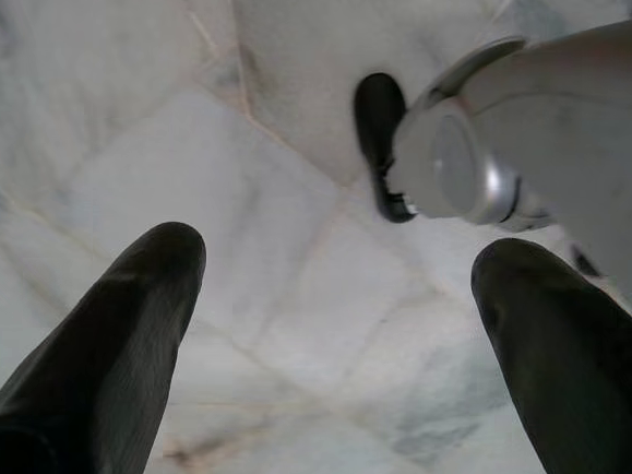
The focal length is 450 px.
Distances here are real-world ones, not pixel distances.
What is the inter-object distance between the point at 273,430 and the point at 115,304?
2.244ft

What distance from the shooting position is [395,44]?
56.4 cm

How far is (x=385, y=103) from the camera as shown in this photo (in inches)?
22.21

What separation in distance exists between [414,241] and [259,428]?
0.375 metres

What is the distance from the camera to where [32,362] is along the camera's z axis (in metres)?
0.059

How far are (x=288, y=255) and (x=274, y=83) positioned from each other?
23.1cm

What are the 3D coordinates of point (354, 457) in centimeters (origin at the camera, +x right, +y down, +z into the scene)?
(5.9, 34.6, 69.2)

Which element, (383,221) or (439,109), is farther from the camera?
(383,221)

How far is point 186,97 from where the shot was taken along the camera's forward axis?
583 millimetres

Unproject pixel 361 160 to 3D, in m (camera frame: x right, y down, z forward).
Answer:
(0.060, -0.103, 0.595)

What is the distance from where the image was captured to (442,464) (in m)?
0.691

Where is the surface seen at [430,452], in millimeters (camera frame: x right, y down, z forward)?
(178, 336, 687)

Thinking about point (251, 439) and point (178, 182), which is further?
point (251, 439)

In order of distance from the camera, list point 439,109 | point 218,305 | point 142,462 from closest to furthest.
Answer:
1. point 142,462
2. point 439,109
3. point 218,305

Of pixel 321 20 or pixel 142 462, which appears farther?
pixel 321 20

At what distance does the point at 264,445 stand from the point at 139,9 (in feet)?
2.135

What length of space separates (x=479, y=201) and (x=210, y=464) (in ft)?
2.167

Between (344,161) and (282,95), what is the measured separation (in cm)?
11.8

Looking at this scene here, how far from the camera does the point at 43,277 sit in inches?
25.42

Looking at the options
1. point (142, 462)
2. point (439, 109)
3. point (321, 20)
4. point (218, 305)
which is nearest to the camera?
point (142, 462)

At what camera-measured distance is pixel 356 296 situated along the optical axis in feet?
2.084

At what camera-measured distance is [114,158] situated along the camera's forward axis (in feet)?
1.980

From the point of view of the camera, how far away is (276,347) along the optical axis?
0.655 metres
